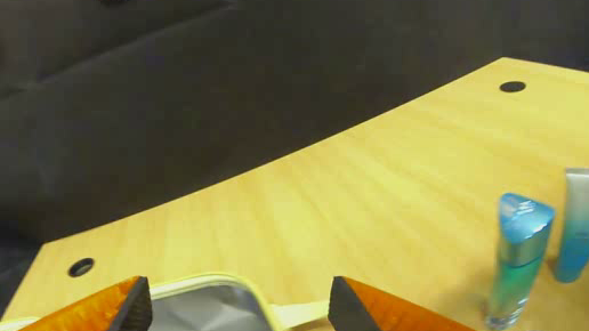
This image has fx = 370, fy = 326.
Q1. Give me the range from the camera to the blue bottle @ x=517, y=257.
A1. 8.1 inches

Q2. distance from camera to the wooden table @ x=419, y=166?
A2. 21.4 inches

Q3. Okay, pixel x=83, y=317 versus pixel x=392, y=21: which one's closer to the camera?
A3. Pixel x=83, y=317

Q4. Please report the distance between the lens and pixel x=106, y=202.
A4. 24.8 inches

